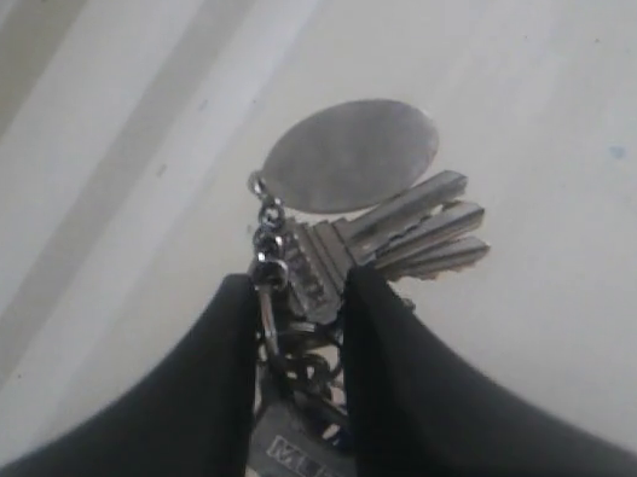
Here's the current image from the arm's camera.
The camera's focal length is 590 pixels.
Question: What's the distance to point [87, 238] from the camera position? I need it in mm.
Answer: ~239 mm.

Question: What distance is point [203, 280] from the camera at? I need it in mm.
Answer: ~226 mm.

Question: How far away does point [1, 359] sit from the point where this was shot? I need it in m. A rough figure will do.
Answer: ~0.24 m.

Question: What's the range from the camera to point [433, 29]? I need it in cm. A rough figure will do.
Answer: ~22 cm.

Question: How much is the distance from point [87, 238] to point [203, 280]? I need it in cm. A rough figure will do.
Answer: ~5 cm.

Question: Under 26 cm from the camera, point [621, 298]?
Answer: Yes.

